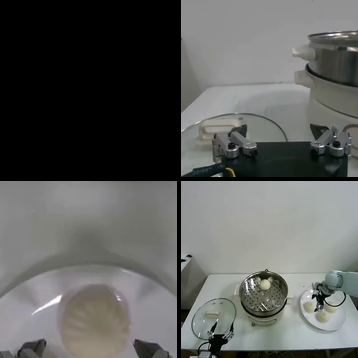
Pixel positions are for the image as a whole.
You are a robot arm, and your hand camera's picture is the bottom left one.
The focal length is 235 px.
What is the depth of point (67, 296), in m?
0.264
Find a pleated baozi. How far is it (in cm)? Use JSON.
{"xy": [94, 323], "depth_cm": 26.3}
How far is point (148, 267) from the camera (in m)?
0.288
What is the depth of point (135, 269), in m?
0.286
